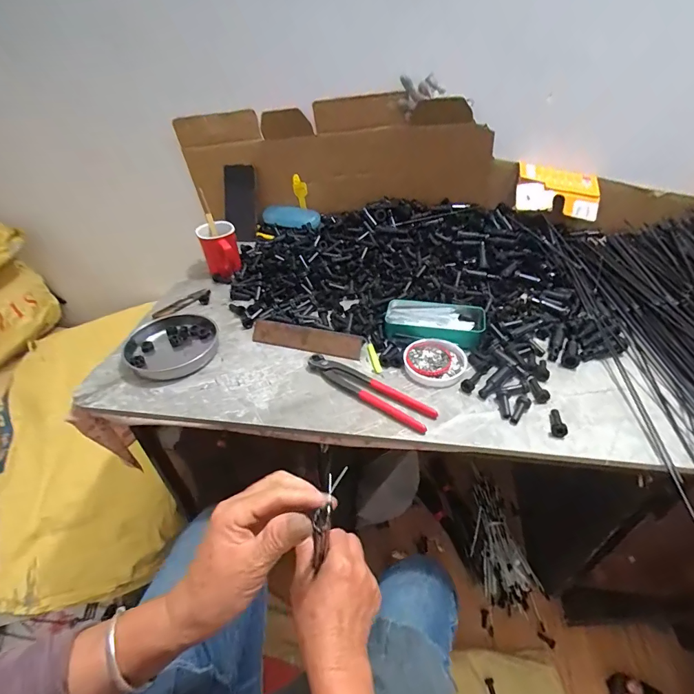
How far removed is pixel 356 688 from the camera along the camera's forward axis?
0.32 meters

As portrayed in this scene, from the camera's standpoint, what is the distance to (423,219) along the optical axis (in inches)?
34.05

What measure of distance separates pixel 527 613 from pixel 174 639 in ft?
3.47

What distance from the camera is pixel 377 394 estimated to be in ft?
1.79

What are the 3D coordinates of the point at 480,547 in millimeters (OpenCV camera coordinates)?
(397, 598, 1170)

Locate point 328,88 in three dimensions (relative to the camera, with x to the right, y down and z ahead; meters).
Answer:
(-0.034, -0.468, 0.710)

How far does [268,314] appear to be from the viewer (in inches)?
27.73

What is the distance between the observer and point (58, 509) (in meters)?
0.93

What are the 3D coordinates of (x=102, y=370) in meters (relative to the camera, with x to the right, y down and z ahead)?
(-0.394, 0.038, 0.632)

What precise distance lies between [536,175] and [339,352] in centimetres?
60.2

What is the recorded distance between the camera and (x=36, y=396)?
1114mm

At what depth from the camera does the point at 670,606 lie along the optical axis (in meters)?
0.84

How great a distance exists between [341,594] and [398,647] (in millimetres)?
214

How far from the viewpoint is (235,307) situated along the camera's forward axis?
0.75m

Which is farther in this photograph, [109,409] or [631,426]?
[109,409]

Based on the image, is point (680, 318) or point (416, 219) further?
point (416, 219)

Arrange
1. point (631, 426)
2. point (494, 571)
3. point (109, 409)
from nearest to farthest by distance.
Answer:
point (631, 426), point (109, 409), point (494, 571)

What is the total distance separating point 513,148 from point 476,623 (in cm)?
120.4

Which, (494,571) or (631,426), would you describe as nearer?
(631,426)

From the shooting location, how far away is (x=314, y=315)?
708 millimetres

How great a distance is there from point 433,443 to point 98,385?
0.52 metres

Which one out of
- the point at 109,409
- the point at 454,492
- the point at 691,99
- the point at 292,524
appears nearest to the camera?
the point at 292,524

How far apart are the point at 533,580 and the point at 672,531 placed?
0.39 metres
